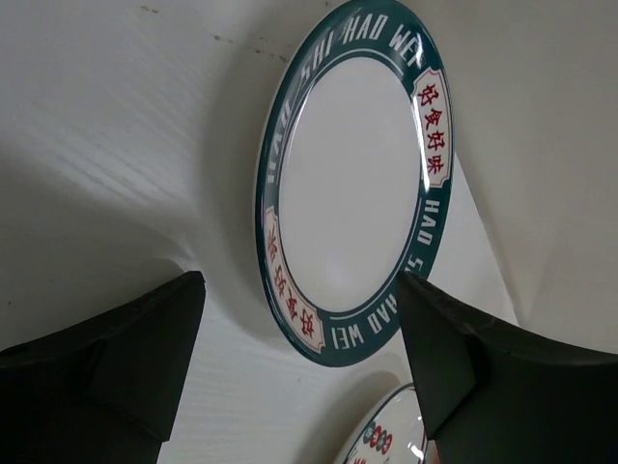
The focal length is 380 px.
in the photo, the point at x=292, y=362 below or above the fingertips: Below.
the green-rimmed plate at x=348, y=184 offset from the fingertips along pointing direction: 8.2 cm.
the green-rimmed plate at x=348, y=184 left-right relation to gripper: Right.
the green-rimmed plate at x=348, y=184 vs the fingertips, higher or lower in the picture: Higher.
